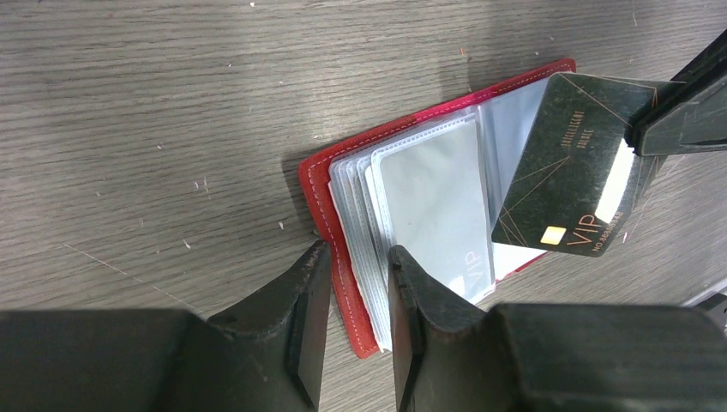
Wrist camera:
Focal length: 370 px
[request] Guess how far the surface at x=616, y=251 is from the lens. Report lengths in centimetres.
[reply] That's 26.6 cm.
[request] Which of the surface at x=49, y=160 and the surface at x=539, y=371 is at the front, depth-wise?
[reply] It's the surface at x=539, y=371.
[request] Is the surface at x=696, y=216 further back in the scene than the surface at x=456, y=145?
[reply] Yes
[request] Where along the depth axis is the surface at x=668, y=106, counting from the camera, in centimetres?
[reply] I'd say 12.8 cm.
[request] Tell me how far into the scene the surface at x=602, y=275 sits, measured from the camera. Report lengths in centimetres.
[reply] The depth is 26.5 cm.
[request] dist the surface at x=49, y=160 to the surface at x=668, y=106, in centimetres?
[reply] That's roughly 20.2 cm.
